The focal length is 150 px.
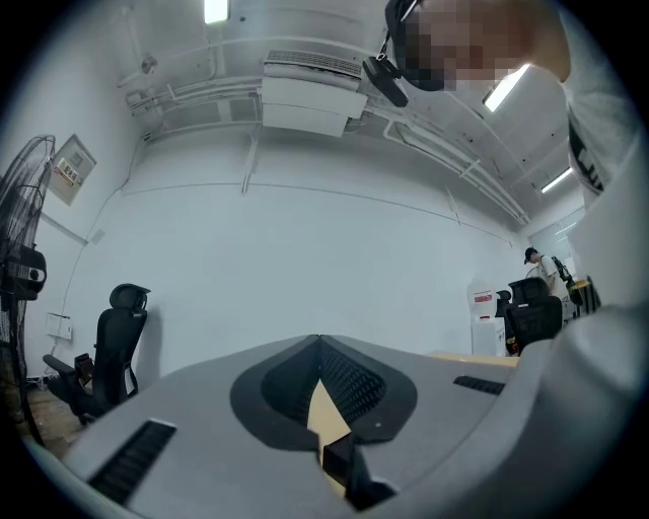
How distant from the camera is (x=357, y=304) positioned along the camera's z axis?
1.074 metres

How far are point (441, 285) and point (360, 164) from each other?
5.252ft

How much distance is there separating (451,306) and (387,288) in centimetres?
82.9

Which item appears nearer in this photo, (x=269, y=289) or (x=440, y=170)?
(x=269, y=289)

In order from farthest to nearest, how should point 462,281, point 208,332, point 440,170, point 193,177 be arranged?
point 440,170 → point 462,281 → point 193,177 → point 208,332

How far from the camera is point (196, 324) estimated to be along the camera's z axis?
80.2 cm

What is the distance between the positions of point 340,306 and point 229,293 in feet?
2.512

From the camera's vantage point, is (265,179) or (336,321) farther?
(265,179)

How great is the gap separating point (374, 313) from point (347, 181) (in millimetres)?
1273

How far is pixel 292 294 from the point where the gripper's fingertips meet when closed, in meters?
0.945

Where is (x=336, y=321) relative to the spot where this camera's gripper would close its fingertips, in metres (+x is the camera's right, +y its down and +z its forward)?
(0.081, 0.385, 0.894)

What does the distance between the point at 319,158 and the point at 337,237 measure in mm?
997

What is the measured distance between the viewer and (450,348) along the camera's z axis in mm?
1105

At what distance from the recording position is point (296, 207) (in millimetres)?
1239

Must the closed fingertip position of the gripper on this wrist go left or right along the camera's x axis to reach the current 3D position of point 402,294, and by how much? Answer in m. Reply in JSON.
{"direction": "right", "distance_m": 0.649}

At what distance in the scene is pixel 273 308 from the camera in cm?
95.5

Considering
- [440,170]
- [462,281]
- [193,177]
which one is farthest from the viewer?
[440,170]

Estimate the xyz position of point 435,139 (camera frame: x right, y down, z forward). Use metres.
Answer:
(1.313, -1.396, 1.275)

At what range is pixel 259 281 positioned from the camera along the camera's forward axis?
99.2cm

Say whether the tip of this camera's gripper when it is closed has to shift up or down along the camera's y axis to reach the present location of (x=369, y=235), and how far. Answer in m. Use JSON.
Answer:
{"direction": "up", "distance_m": 0.251}

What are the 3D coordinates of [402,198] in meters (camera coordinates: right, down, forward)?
(0.900, -0.689, 1.569)

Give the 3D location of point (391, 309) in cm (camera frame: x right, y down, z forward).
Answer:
(54.2, 40.7, 111.5)

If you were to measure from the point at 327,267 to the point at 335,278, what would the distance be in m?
0.101

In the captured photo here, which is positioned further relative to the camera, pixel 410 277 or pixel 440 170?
pixel 440 170

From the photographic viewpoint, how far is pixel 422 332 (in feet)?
3.608

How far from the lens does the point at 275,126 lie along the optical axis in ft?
4.262

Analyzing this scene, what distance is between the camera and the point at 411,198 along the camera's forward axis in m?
1.614
